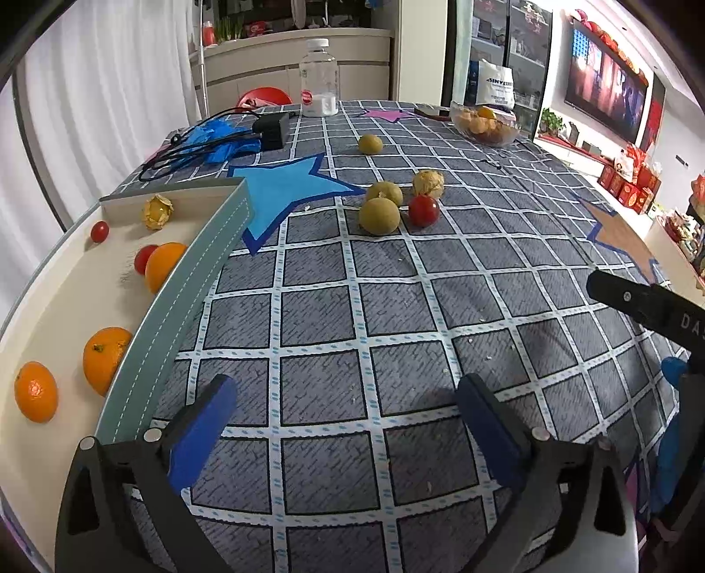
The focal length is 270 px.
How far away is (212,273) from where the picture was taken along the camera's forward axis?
15.2 centimetres

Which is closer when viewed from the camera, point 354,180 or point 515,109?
point 354,180

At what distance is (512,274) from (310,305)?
0.434 ft

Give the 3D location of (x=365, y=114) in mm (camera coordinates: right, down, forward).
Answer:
(37, -343, 413)

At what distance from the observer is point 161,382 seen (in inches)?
4.31

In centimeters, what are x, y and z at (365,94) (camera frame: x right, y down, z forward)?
(11.4, -118.1, 122.3)

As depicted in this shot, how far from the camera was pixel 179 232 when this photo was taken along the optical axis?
7.31 inches

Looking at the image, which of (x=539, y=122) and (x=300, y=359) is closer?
(x=300, y=359)

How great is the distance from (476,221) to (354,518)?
0.213 meters

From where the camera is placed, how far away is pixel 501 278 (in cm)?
15.5

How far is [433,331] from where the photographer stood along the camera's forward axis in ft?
0.434

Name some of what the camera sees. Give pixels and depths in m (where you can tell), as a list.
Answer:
- cherry tomato [424, 210]: 0.178 m
- husked fruit [157, 213]: 0.180 m
- cream tray [57, 309]
- water bottle [318, 85]

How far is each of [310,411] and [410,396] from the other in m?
0.044

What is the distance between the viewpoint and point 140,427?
3.52 inches

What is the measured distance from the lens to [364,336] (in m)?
0.131

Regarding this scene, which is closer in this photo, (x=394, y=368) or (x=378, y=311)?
(x=394, y=368)

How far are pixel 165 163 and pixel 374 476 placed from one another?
45.6 cm

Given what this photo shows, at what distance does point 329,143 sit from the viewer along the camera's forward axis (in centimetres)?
30.2
